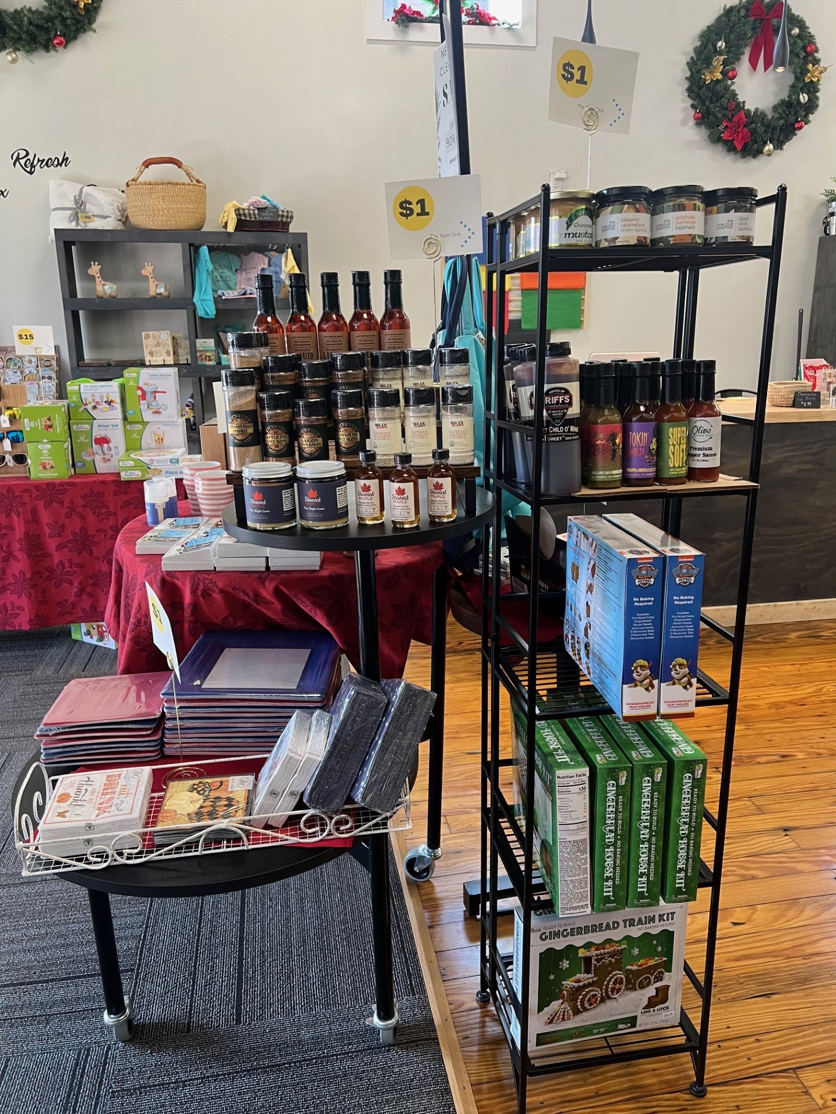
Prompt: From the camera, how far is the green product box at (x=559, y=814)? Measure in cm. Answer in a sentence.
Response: From the viewpoint of this photo, the green product box at (x=559, y=814) is 138.4cm away.

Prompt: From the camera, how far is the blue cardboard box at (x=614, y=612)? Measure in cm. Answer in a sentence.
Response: From the viewpoint of this photo, the blue cardboard box at (x=614, y=612) is 131.4cm away.

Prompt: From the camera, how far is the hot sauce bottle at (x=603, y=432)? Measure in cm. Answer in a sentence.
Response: From the viewpoint of this photo, the hot sauce bottle at (x=603, y=432) is 130.9cm away.

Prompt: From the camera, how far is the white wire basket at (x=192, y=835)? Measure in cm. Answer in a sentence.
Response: From the viewpoint of this photo, the white wire basket at (x=192, y=835) is 134.6cm away.

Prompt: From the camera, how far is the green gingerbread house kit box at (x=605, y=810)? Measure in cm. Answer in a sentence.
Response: From the viewpoint of this photo, the green gingerbread house kit box at (x=605, y=810) is 139.2cm away.

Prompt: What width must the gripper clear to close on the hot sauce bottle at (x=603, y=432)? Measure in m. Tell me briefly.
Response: In reality, the hot sauce bottle at (x=603, y=432) is 0.043m wide.

